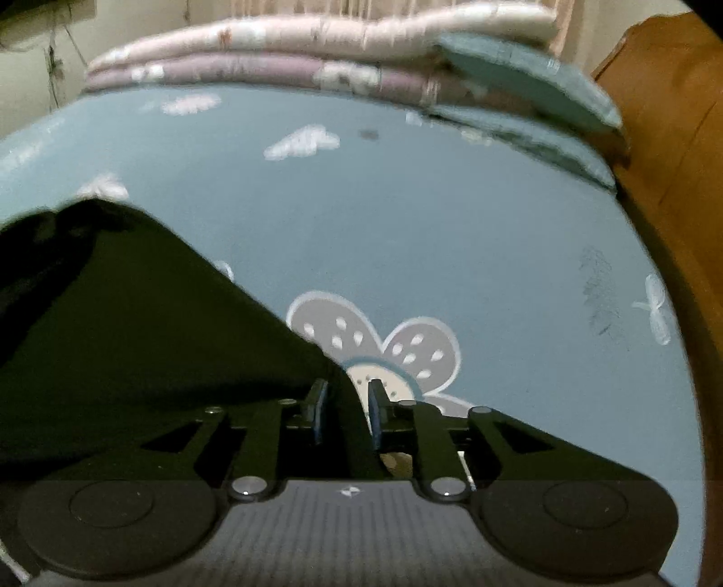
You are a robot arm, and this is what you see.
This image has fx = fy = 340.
For point x=265, y=274 versus point x=443, y=146, closer to the camera is point x=265, y=274.
Comparing point x=482, y=197 with point x=320, y=547, the object at greater depth is point x=482, y=197.
With point x=398, y=222 set to zero depth, point x=623, y=169 sits at 154mm.
The z-distance from the camera to point x=300, y=514 is 50mm.
A straight line from point x=443, y=146 to point x=482, y=197 would be 157mm long.
Point x=320, y=547 and point x=398, y=222 sit about 281mm from each other.
